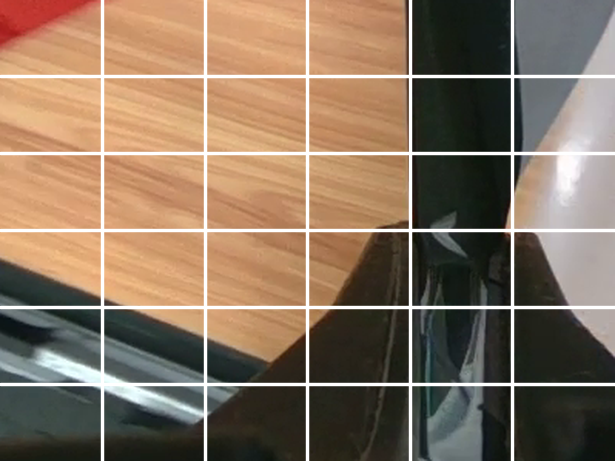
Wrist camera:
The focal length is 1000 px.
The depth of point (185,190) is 397 mm.
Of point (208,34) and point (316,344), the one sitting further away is point (208,34).
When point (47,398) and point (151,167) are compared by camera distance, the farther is point (47,398).
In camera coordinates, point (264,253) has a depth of 398 mm.
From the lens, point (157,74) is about 374 mm away.
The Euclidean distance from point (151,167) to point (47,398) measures 145 mm.
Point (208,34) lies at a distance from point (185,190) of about 68 mm.
